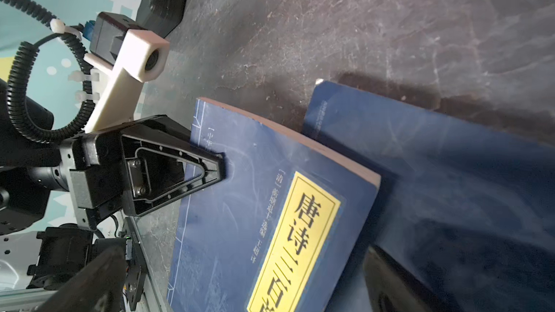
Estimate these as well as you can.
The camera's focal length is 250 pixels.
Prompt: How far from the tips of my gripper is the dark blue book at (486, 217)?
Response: 8.4 cm

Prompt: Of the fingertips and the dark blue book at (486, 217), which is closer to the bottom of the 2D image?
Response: the fingertips

